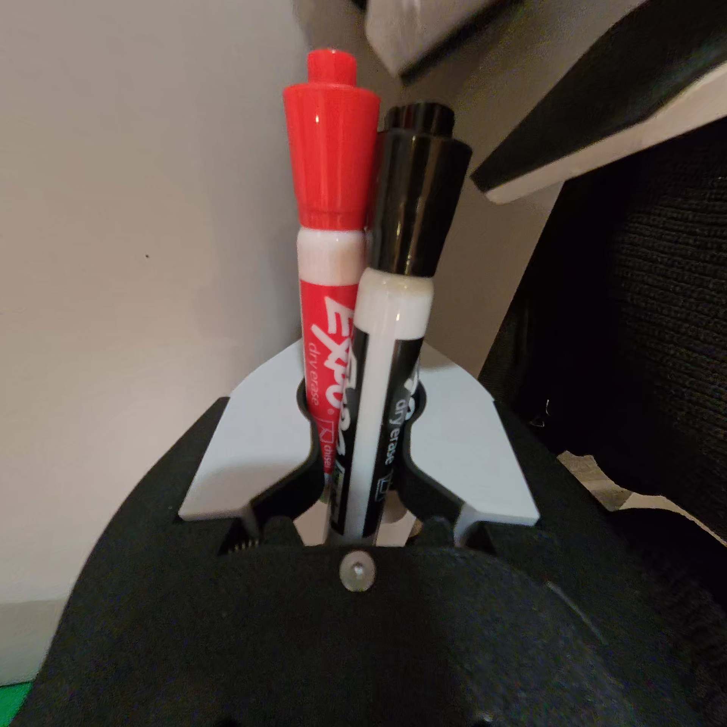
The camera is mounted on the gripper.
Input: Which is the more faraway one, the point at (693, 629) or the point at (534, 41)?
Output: the point at (693, 629)
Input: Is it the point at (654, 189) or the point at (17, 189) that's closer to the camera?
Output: the point at (17, 189)
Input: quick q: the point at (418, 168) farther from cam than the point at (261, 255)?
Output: no
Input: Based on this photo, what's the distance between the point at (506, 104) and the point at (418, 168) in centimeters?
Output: 10.7 centimetres
